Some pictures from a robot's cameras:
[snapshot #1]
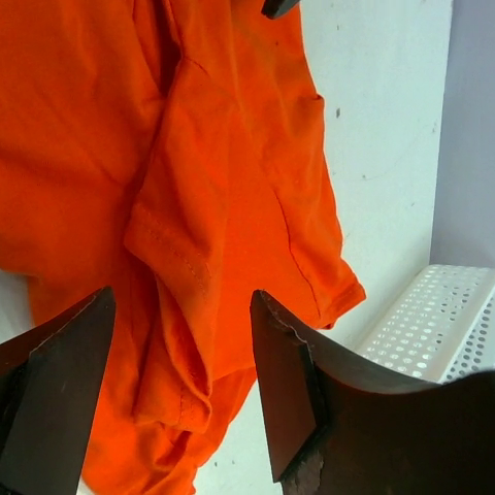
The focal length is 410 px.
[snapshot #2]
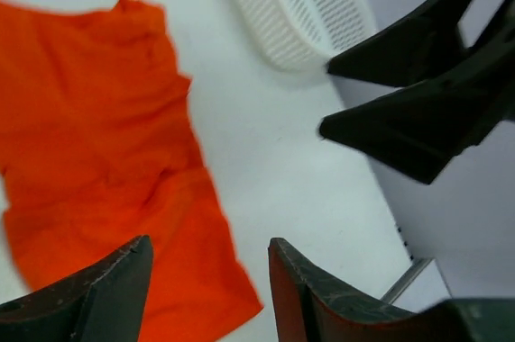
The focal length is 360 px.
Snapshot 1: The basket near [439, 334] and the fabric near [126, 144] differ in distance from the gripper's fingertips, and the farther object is the basket.
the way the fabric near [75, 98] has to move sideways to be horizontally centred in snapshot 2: right.
